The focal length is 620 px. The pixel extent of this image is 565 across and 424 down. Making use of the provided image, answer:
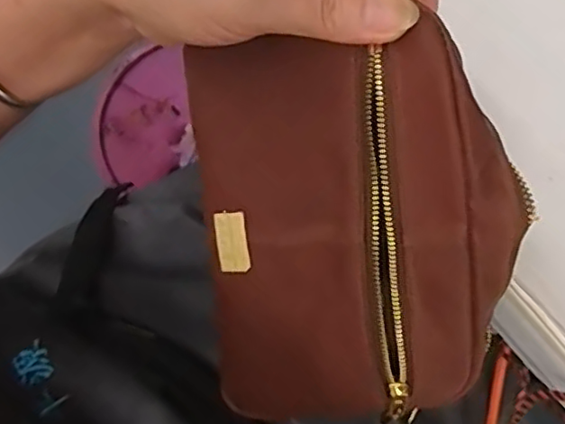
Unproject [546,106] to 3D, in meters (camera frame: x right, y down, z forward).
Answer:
(0.143, -0.057, 0.323)

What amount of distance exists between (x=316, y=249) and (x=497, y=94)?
14.6cm

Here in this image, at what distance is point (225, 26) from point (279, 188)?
0.072 metres

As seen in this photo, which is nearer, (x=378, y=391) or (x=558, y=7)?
(x=378, y=391)

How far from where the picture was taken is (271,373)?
28.8 centimetres

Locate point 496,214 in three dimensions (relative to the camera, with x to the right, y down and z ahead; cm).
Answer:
(7.9, 0.1, 22.6)

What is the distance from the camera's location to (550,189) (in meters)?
0.319

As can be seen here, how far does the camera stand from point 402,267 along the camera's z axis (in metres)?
0.243

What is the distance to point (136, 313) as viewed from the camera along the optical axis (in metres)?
0.466

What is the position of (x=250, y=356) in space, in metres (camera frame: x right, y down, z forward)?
(-0.014, 0.065, 0.287)

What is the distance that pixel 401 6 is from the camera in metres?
0.213

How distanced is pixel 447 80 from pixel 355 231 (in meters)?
0.068

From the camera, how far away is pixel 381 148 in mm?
233

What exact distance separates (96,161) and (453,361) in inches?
28.19

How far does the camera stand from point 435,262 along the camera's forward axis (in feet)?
0.781

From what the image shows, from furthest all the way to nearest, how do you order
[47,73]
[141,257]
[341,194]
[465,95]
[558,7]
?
1. [141,257]
2. [558,7]
3. [47,73]
4. [341,194]
5. [465,95]

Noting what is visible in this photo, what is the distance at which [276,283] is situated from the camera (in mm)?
264

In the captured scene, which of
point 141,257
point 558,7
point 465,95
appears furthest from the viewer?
point 141,257

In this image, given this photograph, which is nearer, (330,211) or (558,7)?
(330,211)

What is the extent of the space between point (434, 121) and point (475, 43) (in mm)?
121

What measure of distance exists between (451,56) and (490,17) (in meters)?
0.127

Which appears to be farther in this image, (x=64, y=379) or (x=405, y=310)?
(x=64, y=379)

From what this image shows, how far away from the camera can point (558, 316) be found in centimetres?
30.9
